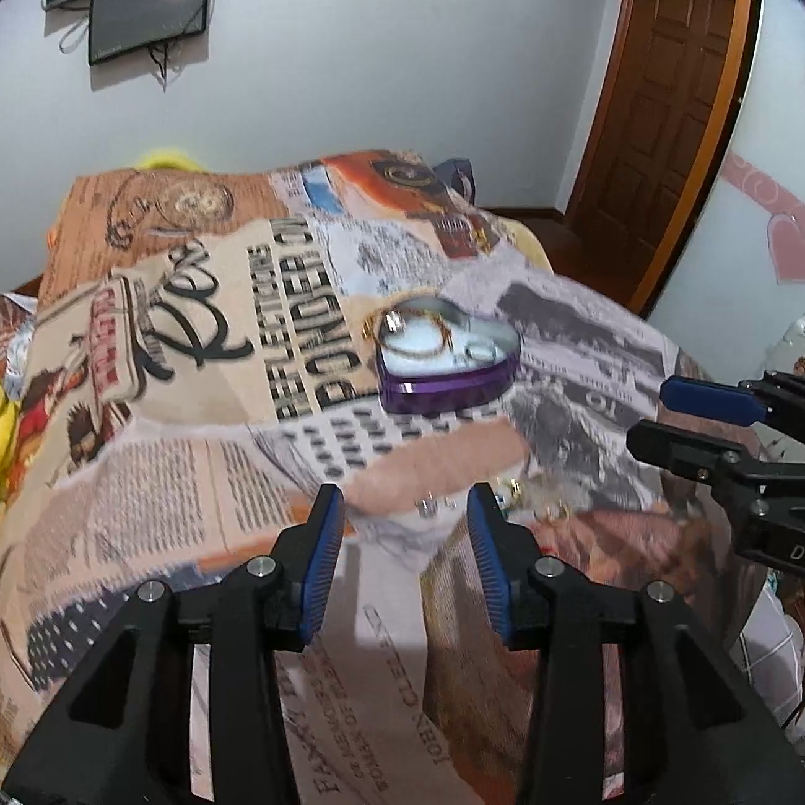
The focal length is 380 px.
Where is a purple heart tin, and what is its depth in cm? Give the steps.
Location: (448, 387)
Edges: (375, 355), (522, 355)
Apparent span = 522 - 375 = 147 px
Actual span ≈ 9.6 cm
Distance = focal length × actual span / apparent span = 380 × 9.6 / 147 = 24.8 cm
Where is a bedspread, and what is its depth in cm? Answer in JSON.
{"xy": [171, 471], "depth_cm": 16.5}
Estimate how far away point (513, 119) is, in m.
1.419
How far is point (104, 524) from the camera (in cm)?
13.4
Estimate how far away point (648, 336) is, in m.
0.324
